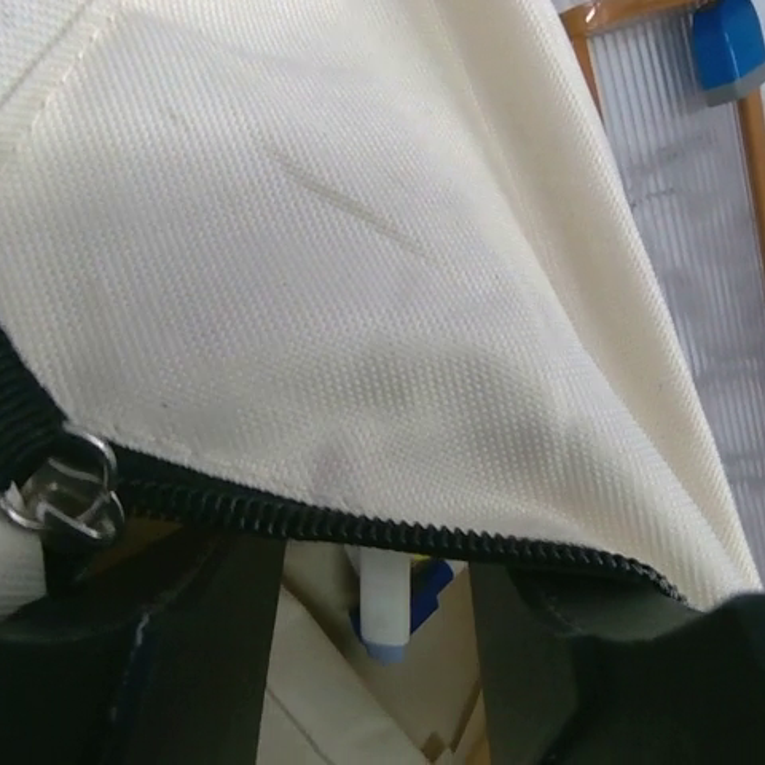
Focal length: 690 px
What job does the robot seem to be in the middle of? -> Handling a zippered bag or pouch
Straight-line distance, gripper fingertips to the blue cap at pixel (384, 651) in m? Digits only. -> 0.059
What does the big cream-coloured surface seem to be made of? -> It seems to be made of a coarsely woven fabric, like canvas or nylon.
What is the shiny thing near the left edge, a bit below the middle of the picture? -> It looks like a metal ring or loop, possibly part of a zipper pull.
